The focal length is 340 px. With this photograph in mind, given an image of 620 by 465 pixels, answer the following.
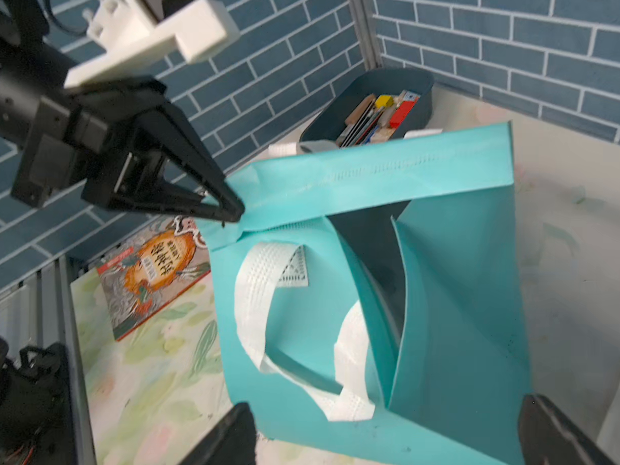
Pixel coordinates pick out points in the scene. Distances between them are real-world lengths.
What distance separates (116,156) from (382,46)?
2.323ft

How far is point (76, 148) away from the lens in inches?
8.23

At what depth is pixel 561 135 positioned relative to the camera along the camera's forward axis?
456mm

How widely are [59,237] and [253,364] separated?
0.593m

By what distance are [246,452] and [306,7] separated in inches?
30.59

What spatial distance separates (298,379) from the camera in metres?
0.239

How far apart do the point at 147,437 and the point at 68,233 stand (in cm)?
42.9

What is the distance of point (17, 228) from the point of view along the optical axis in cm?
67.3

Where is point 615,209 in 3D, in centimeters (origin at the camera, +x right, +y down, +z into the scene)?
(37.6, -2.6, 35.1)

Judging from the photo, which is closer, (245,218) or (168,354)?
(245,218)

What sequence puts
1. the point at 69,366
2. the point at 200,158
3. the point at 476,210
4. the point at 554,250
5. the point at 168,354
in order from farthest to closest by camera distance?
the point at 69,366, the point at 168,354, the point at 554,250, the point at 200,158, the point at 476,210

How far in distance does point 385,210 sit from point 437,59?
57.1cm

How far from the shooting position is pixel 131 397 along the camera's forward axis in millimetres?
469

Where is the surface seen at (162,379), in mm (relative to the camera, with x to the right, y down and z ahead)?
(-170, 165, 467)

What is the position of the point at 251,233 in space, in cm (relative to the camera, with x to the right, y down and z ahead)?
(-3.9, 0.0, 26.0)

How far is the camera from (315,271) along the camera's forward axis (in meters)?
0.238

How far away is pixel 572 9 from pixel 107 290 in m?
0.785

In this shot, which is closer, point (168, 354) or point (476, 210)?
point (476, 210)

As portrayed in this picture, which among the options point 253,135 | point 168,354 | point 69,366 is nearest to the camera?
point 168,354

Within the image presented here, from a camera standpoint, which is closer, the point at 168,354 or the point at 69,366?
the point at 168,354

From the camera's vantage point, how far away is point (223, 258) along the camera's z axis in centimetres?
27.1

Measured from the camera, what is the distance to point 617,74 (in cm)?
38.3

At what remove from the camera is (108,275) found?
632 mm
